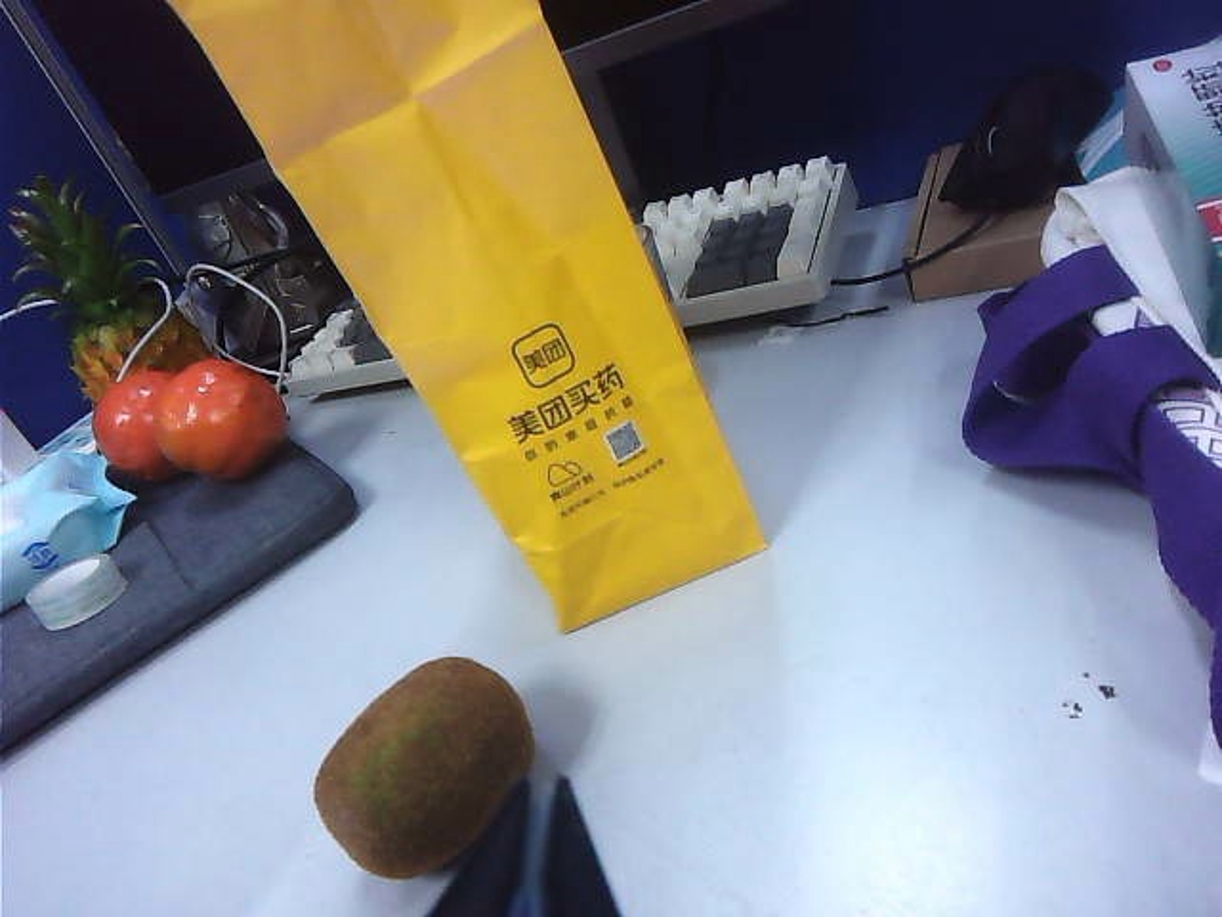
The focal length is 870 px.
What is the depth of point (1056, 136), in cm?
46.4
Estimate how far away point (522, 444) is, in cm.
31.8
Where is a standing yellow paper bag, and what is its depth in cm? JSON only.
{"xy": [518, 306], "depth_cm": 29.8}
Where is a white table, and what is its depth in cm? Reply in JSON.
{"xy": [860, 671], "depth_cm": 29.3}
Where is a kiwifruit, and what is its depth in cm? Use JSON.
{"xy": [422, 765], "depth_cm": 26.5}
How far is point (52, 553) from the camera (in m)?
0.537
